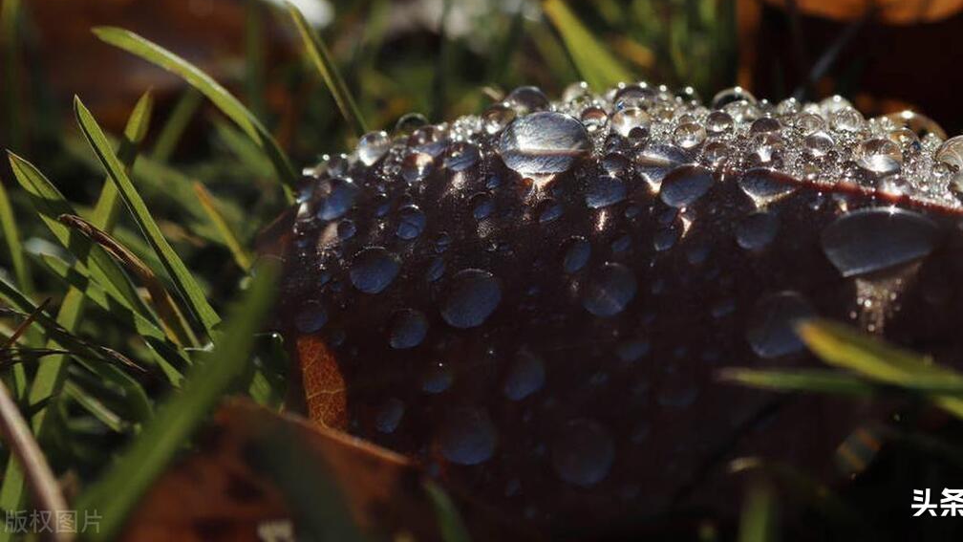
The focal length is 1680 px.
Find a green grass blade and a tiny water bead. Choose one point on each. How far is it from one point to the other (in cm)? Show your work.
Green grass blade: at (148, 222), depth ≈ 9.4 cm
Tiny water bead: at (544, 143), depth ≈ 9.4 cm
Difference across the image ≈ 2.3 cm
Depth difference = 9.4 − 9.4 = 0.0 cm
Total distance = √(difference across the image² + depth difference²) = √(2.3² + 0.0²) = 2.3 cm
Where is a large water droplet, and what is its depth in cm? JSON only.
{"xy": [877, 239], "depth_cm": 8.4}
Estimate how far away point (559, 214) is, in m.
0.090
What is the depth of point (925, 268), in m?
0.083
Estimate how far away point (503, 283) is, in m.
0.088
